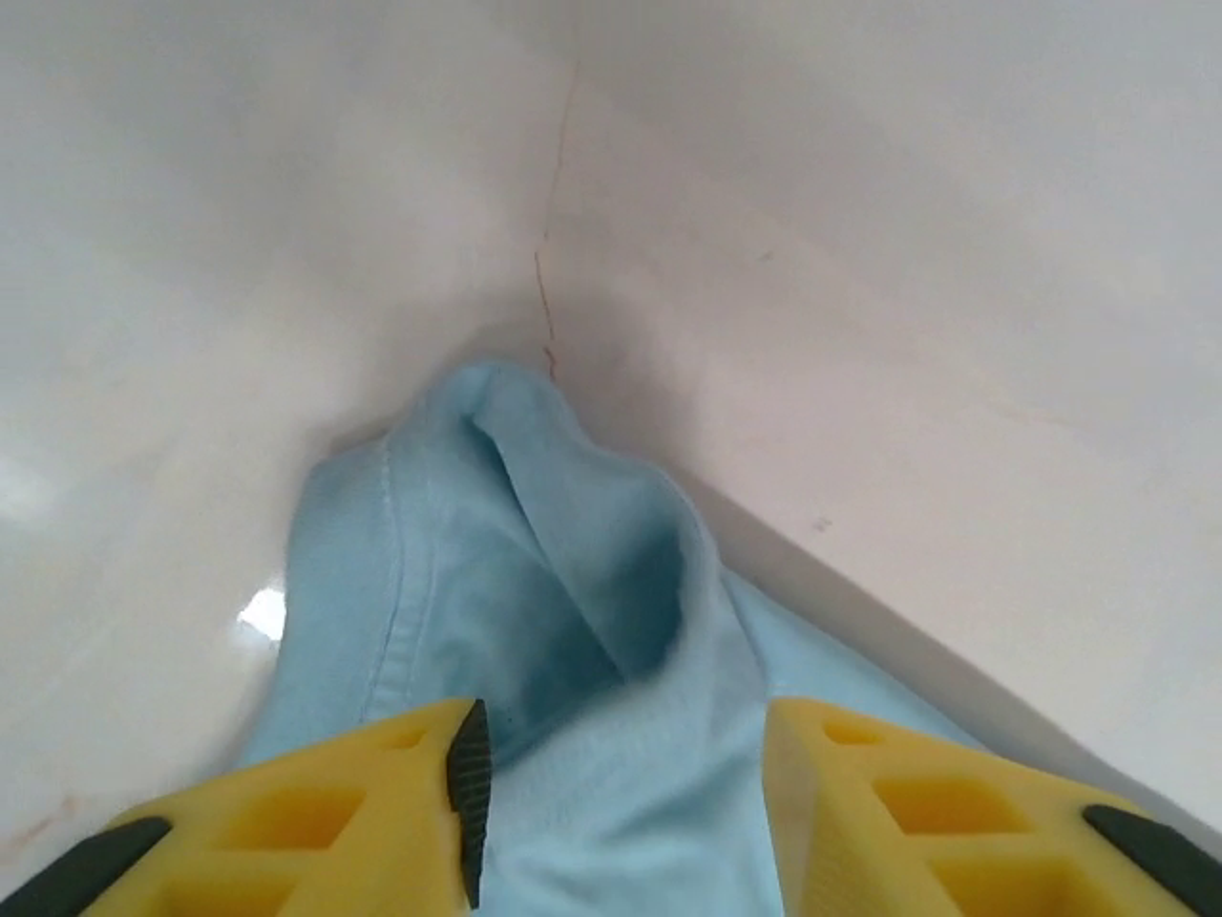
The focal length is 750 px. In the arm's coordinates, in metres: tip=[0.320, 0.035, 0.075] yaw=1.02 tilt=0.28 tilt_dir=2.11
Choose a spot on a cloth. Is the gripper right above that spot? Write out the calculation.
Cloth: at (554, 554)
Spot straight below the gripper: (590, 597)
Offset right in the image ≈ -0.006 m
Offset up in the image ≈ 0.008 m
Image right, in the arm's axes = (cos(yaw), sin(yaw)) = (cos(1.02), sin(1.02)) = (0.523, 0.852)
Image up, in the arm's axes = (-sin(yaw), cos(yaw)) = (-0.852, 0.523)
Move = offset right · image right + offset up · image up = -0.006 · (0.523, 0.852) + 0.008 · (-0.852, 0.523) = (-0.010, -0.001) m
Goal = tip + move = (0.320, 0.035) + (-0.010, -0.001) = (0.310, 0.034) m
Distance to move = √((-0.010)² + (-0.001)²) = 0.010 m
Lined up (within 0.02 m)? 0.010 < 0.02, so yes
